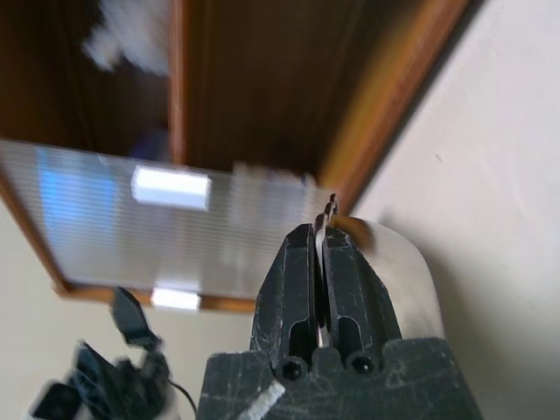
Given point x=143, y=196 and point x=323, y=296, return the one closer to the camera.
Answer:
point x=323, y=296
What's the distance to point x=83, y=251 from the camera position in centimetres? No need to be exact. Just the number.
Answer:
43
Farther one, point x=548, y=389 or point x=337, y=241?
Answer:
point x=548, y=389
